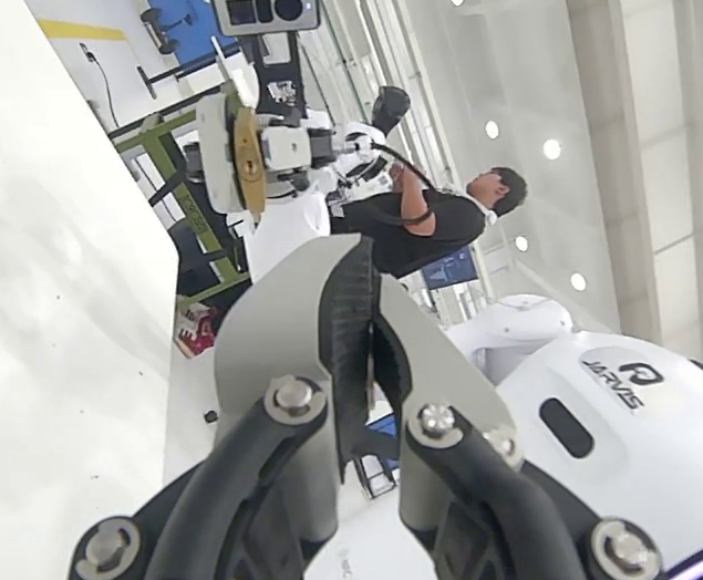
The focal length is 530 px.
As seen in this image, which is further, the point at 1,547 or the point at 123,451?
the point at 123,451

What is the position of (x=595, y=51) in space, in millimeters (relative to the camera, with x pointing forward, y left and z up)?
(3926, -1881, 1846)

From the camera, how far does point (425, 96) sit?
573.3 cm

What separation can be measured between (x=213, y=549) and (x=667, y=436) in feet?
1.360

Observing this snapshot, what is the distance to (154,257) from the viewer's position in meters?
0.746

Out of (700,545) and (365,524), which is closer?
(700,545)

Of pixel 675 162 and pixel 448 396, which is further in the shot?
pixel 675 162

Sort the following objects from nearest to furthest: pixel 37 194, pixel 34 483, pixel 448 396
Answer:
1. pixel 448 396
2. pixel 34 483
3. pixel 37 194

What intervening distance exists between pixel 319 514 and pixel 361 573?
1.339 feet

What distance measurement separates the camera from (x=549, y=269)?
19.137 ft

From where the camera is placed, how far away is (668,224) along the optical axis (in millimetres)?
4020

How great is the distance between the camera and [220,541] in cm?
7.3

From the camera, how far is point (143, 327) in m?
0.602

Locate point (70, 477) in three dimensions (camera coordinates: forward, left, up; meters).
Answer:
(0.364, 0.190, -0.127)

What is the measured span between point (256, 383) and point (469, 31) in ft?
19.932

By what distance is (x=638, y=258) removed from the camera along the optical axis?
446.2 cm

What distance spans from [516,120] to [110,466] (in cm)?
554.7

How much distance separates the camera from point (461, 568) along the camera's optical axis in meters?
0.085

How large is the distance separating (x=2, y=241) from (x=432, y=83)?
5917mm

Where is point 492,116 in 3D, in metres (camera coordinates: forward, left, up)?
(5.654, -1.528, 1.886)

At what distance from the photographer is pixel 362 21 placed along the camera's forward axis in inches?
215.79

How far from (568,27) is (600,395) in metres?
4.489

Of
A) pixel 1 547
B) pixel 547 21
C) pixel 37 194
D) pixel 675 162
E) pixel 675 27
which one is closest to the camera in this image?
pixel 1 547
